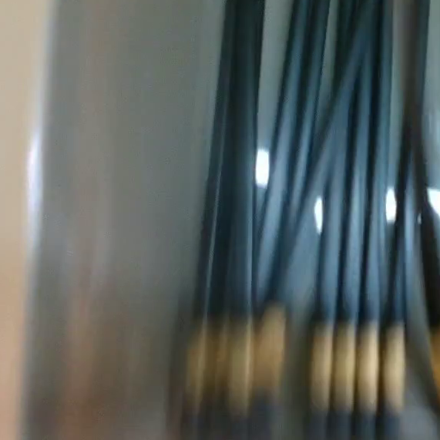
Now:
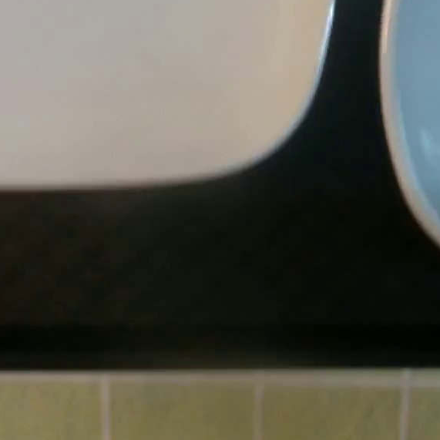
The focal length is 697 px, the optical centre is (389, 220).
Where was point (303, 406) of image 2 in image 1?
out of view
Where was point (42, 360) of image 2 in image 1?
out of view
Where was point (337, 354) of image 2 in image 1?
out of view
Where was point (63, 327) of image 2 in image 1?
out of view
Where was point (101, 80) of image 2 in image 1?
out of view
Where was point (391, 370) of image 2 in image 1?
out of view
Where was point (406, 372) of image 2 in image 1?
out of view
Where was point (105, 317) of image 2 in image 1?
out of view
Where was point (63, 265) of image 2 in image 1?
out of view
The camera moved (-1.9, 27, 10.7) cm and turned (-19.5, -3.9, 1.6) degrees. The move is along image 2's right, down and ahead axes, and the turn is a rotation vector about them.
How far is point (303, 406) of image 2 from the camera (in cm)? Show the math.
In image 1: out of view, so can't triangulate
Estimated depth: about 22.8 cm
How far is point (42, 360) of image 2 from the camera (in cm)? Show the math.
In image 1: out of view, so can't triangulate
Estimated depth: about 21.5 cm
